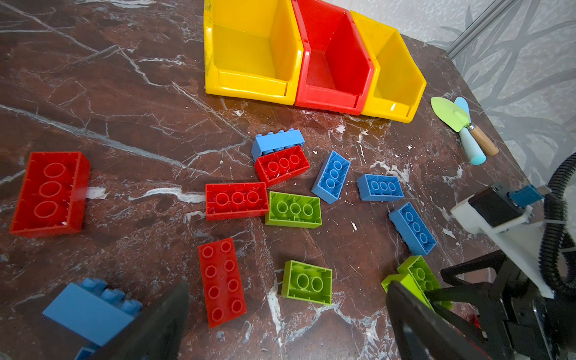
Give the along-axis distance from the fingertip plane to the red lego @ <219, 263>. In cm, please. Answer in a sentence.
Depth-wise, along the approach, the red lego @ <219, 263> lies in front of the fingers by 7.4 cm.
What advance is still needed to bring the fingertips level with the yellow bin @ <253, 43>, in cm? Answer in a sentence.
The gripper's remaining advance to be level with the yellow bin @ <253, 43> is 35.5 cm.
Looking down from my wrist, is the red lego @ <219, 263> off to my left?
Yes.
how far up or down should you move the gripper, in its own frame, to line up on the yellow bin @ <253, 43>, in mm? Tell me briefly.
It's 129 mm up in the gripper's frame.
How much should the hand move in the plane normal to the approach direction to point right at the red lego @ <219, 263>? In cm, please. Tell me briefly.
You'd move 6.1 cm left and 6.1 cm down.
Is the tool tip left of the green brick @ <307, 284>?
Yes.
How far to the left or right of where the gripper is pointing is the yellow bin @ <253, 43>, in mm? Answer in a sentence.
Measured sideways from the fingers, the position of the yellow bin @ <253, 43> is 54 mm left.
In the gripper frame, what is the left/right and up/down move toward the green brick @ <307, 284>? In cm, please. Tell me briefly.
Move 2.2 cm right and 9.3 cm down.
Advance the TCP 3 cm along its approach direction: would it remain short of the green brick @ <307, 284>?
Yes.
